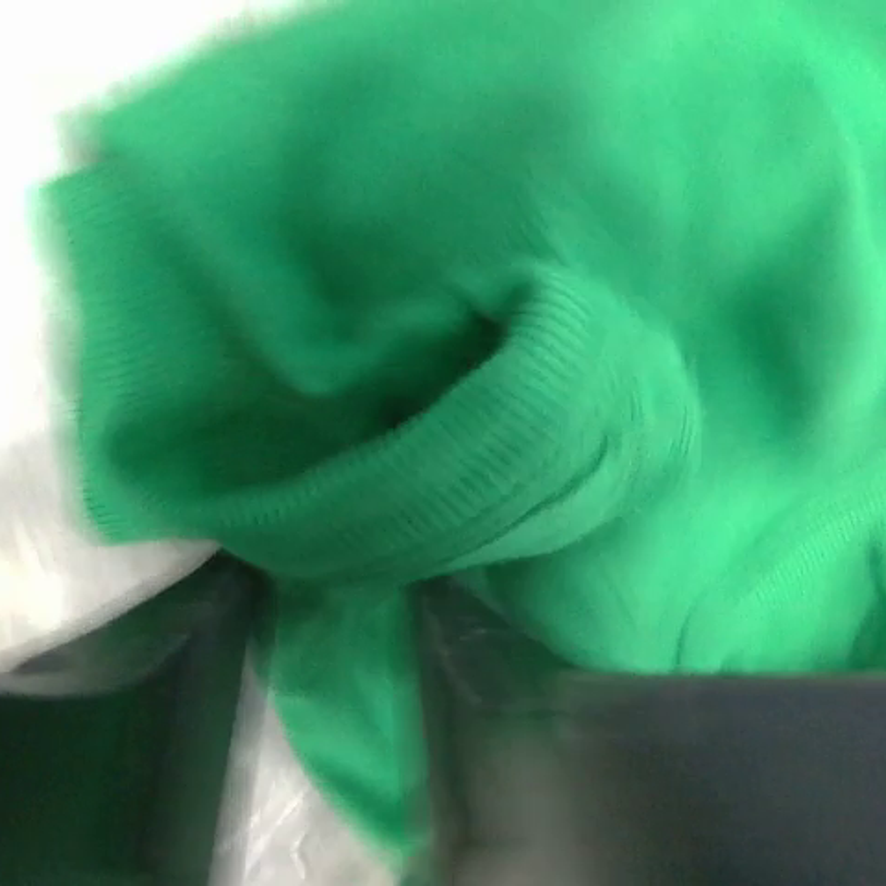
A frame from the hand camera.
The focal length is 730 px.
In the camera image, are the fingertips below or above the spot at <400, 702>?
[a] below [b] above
[b]
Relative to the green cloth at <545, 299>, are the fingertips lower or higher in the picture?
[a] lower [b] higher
[a]
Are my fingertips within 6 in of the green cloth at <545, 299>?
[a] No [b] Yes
[b]
